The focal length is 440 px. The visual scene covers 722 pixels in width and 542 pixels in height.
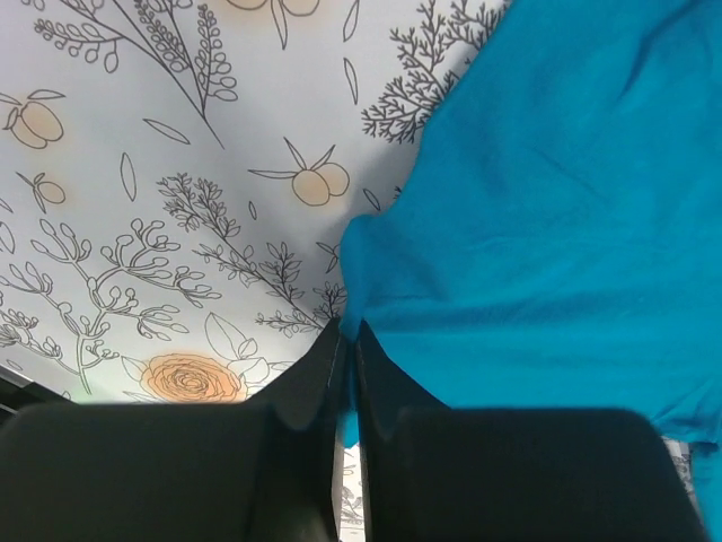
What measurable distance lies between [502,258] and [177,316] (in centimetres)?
10.6

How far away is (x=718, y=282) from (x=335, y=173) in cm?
11.9

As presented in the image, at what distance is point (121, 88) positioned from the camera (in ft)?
0.323

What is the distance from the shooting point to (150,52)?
0.306ft

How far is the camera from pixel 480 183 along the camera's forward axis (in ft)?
0.363

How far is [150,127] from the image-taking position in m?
0.104

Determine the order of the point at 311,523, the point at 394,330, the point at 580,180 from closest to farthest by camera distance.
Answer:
the point at 311,523
the point at 580,180
the point at 394,330

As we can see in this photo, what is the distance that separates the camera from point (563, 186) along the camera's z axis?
0.111 meters

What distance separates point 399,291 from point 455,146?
0.157ft

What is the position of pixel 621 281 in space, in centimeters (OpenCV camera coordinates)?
(8.1, 0.2, 13.1)

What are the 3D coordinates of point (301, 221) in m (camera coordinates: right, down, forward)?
(-0.014, -0.015, 0.122)

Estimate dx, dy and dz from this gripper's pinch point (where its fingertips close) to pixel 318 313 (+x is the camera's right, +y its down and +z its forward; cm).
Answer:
(-1.0, -0.5, -0.3)

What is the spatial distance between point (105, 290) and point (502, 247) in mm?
123

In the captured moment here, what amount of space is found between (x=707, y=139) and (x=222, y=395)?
0.176 m

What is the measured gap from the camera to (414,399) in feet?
0.267

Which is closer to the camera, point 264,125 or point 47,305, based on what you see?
point 264,125

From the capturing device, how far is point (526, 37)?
0.089 meters

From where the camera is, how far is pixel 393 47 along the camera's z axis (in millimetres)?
92

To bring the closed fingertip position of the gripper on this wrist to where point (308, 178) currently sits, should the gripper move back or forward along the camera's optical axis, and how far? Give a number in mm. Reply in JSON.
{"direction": "back", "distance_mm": 36}

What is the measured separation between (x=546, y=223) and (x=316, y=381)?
0.074 m

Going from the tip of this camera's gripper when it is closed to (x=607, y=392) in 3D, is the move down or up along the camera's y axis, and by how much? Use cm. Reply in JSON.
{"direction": "down", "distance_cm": 2.7}

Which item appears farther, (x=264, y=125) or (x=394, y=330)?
(x=394, y=330)

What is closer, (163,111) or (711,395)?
(163,111)

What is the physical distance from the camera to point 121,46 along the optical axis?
93 millimetres

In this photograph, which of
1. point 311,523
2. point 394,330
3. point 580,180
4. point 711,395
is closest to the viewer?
point 311,523

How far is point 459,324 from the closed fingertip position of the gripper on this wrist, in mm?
37

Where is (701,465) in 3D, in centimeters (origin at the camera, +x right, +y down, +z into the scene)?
(15.9, 8.6, 19.9)
